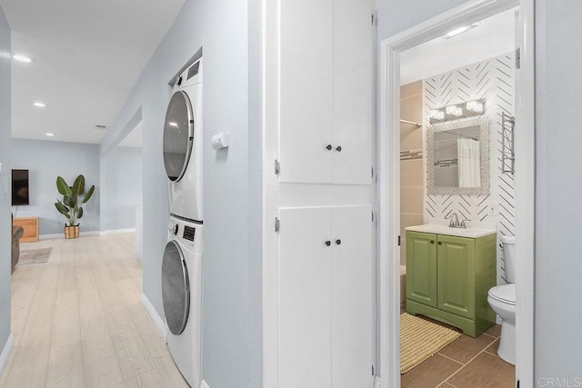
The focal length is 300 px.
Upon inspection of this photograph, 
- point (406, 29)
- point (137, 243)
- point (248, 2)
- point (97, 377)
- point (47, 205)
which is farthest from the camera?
point (47, 205)

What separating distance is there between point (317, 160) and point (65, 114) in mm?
5371

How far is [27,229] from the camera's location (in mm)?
7117

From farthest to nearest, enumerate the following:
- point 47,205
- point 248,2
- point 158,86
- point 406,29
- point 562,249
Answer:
1. point 47,205
2. point 158,86
3. point 406,29
4. point 248,2
5. point 562,249

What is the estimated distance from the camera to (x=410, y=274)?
2.96m

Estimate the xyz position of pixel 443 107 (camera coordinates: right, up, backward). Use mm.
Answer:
(1607, 911, -3201)

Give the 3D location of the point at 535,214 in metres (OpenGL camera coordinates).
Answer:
(0.93, -0.08, -1.16)

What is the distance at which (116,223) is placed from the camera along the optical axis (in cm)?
842

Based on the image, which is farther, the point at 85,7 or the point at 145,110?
the point at 145,110

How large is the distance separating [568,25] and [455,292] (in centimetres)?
217

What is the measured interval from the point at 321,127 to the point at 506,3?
0.92 m

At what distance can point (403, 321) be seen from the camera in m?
2.80

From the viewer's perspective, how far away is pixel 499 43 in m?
2.59

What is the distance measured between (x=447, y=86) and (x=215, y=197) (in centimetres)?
282

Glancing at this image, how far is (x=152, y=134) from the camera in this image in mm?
2775

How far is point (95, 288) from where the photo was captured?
12.1 feet

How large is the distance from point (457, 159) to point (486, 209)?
548 mm

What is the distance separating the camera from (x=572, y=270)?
3.54ft

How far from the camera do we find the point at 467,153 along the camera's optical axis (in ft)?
9.77

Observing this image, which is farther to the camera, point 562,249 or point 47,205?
point 47,205

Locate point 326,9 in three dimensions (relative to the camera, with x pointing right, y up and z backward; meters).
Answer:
(0.18, 0.91, -1.50)

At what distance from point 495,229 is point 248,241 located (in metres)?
2.54

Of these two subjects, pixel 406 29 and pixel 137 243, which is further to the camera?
pixel 137 243
